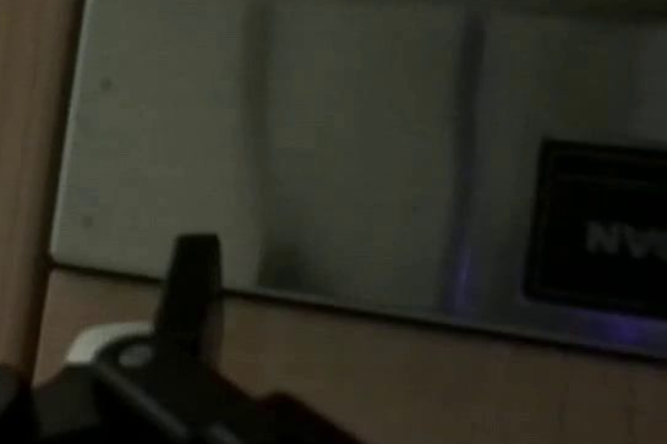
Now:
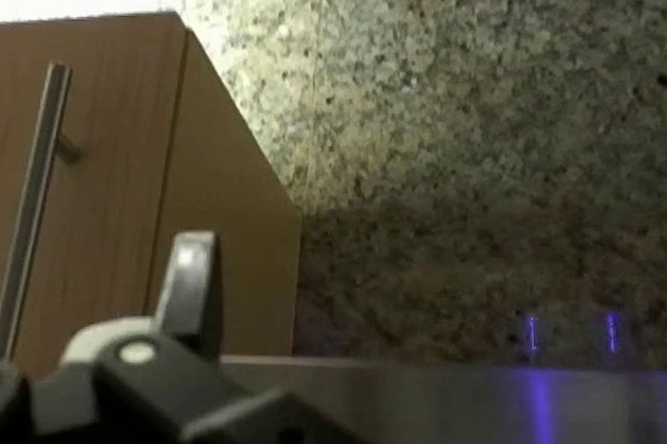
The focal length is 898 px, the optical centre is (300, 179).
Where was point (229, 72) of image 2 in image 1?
out of view
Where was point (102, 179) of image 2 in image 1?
out of view
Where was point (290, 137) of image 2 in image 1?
out of view
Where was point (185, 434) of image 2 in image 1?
on the gripper
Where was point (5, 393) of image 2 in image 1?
on the gripper
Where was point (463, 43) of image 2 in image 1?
out of view
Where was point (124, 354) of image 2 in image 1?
on the gripper
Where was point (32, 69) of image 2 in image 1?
out of view
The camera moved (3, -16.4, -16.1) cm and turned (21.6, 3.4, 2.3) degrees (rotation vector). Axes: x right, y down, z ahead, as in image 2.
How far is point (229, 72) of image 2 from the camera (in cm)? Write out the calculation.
Match in image 1: out of view, so can't triangulate
Estimated depth ≈ 80.2 cm
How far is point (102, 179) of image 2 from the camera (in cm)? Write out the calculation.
Match in image 1: out of view, so can't triangulate
Estimated depth ≈ 46.0 cm
